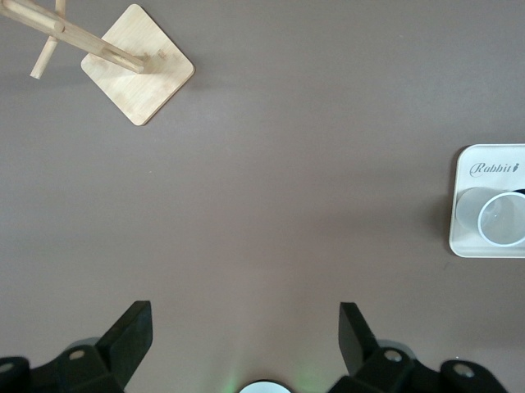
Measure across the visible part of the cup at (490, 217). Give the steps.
Actual size ≈ 9.9 cm
Edges: (490, 188), (490, 243)
Apparent size = 243 − 188 = 55 px
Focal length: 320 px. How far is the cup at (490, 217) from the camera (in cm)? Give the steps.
Depth = focal length × actual size / apparent size = 320 × 9.9 / 55 = 57.6 cm
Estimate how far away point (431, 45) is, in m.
0.56
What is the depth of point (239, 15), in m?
0.57
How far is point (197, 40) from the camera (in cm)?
58.6
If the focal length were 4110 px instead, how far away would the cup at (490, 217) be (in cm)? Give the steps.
Depth = focal length × actual size / apparent size = 4110 × 9.9 / 55 = 739.8 cm
